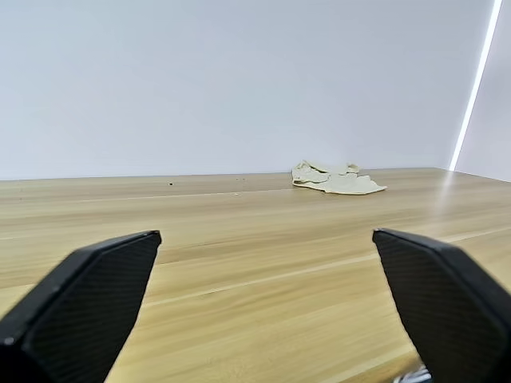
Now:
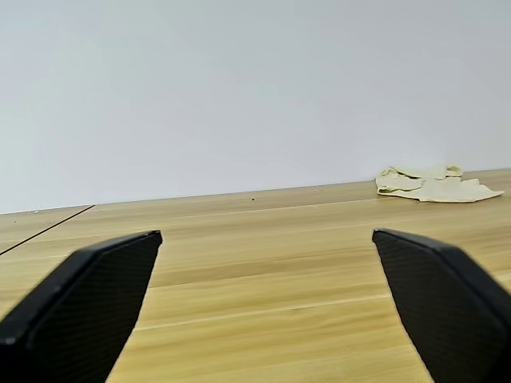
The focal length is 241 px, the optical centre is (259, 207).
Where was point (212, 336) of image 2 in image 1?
hidden
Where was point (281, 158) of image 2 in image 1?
[202, 142]
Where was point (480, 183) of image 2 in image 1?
[370, 179]
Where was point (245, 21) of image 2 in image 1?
out of view
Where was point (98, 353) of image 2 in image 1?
on the gripper
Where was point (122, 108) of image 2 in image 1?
out of view
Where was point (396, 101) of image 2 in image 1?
[311, 100]
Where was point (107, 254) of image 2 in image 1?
on the gripper
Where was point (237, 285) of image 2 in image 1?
hidden
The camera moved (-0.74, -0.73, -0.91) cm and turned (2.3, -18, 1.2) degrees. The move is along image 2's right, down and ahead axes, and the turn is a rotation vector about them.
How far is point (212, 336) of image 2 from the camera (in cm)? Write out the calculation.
Match in image 1: hidden, so can't triangulate
Depth ≈ 21.6 cm
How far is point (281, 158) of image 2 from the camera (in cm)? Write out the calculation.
Match in image 1: (202, 142)
Lens distortion: small
Without the rotation = (202, 142) rotated by (-2.3, 18, -1.2) degrees = (278, 154)
Shift in y = 154 - 158 = -4 px, too small to triangulate
Depth ≈ 61.3 cm
